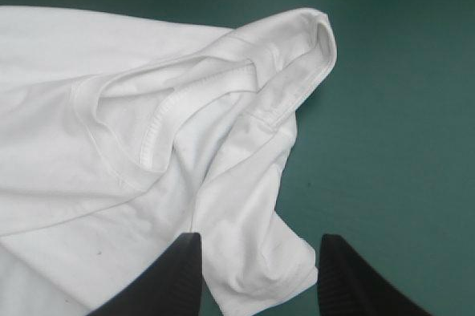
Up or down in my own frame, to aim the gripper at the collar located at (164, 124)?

Shift down.

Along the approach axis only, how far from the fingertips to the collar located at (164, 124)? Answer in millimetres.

Close to 236 millimetres.

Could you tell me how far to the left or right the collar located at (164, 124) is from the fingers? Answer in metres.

That's 0.083 metres left.

